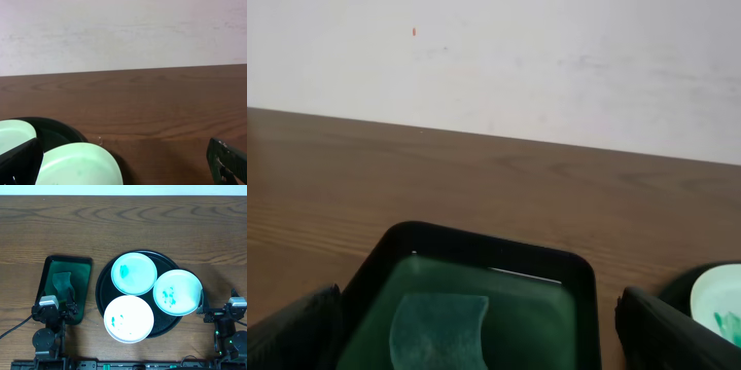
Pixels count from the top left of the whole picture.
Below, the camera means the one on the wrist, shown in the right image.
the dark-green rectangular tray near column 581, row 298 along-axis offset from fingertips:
14.8 cm
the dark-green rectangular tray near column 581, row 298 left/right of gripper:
Right
